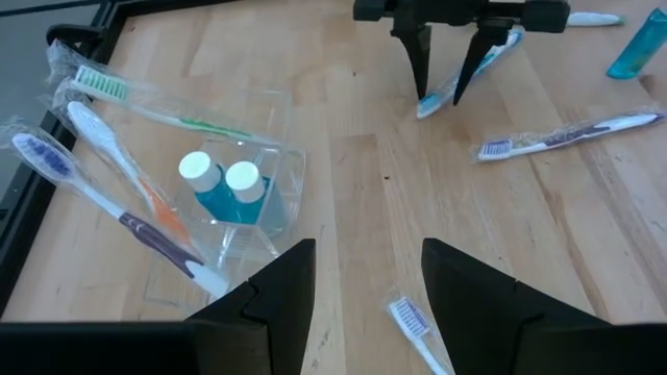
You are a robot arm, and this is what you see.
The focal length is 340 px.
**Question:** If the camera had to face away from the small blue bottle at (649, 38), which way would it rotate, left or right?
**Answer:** left

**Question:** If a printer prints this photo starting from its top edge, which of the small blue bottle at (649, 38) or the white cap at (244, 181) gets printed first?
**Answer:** the small blue bottle

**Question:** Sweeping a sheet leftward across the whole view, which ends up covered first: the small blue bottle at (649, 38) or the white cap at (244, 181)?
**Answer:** the small blue bottle

